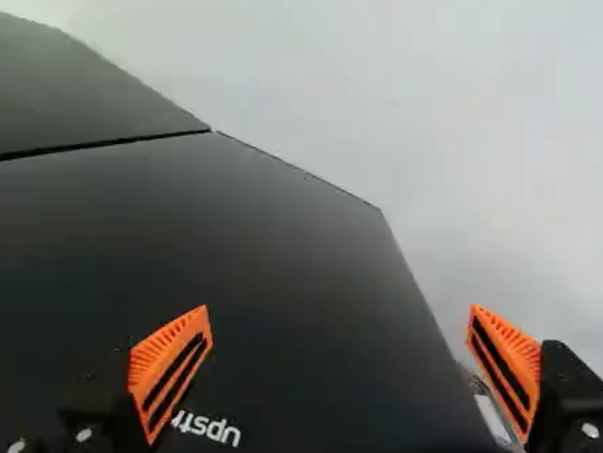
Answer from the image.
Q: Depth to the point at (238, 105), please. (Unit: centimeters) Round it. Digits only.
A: 83
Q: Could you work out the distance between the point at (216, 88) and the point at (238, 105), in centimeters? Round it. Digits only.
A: 6
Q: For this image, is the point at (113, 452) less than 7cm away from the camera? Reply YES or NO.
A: NO
